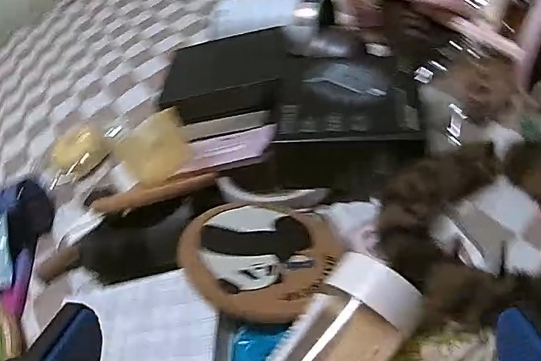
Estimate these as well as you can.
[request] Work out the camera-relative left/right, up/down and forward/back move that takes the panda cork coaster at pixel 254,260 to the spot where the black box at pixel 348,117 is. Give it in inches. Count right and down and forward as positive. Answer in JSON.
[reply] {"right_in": 2.3, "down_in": -3.3, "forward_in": 1.6}
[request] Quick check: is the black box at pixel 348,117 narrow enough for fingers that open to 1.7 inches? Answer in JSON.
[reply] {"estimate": false}
